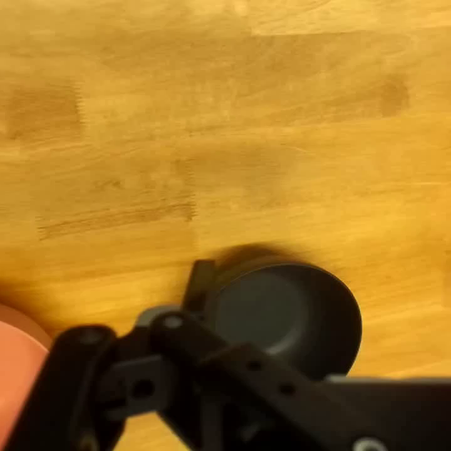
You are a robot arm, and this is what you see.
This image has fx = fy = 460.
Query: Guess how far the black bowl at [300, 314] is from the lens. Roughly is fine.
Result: 476 mm
